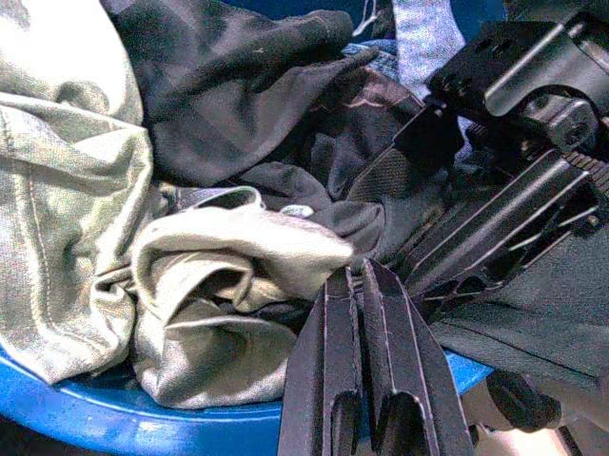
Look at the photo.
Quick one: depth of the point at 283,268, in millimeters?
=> About 93 millimeters.
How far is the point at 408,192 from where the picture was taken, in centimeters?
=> About 15.3 centimeters.
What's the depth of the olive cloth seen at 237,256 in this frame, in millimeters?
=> About 94 millimeters.
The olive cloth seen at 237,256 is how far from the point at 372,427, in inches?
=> About 1.9 inches.
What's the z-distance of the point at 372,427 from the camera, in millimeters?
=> About 70 millimeters.
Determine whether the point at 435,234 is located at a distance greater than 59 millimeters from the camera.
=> Yes.
